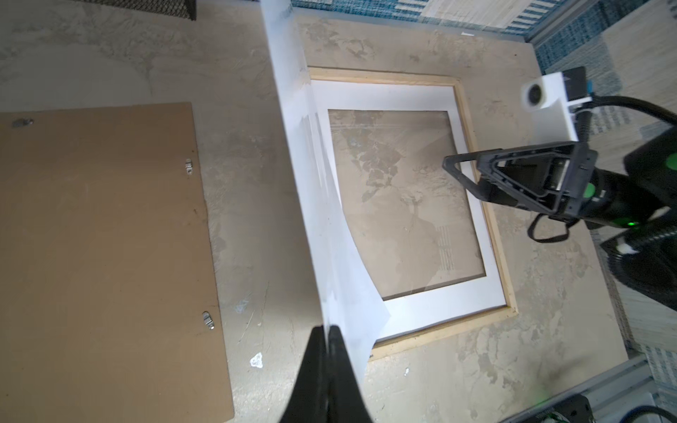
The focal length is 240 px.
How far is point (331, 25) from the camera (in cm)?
45.3
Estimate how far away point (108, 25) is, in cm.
35.1
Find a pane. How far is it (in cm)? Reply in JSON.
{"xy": [405, 203], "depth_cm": 42.1}
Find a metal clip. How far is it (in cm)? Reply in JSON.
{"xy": [205, 314], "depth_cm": 30.8}
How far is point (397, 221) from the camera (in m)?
0.409
